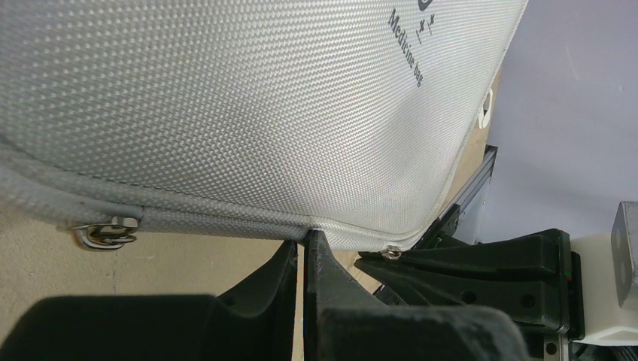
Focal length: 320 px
How far off is point (203, 216) from whoever took this picture (cm)? Reply in plain English. Answer: 9.7 cm from the camera.
Is the distance from the camera to point (516, 244) smaller than the distance from the camera to point (528, 34)? Answer yes or no. Answer: Yes.
What is the true 3D distance from point (423, 115) to point (516, 244) (cm)? Reply in plain English. Answer: Roughly 10.1 cm in a straight line.
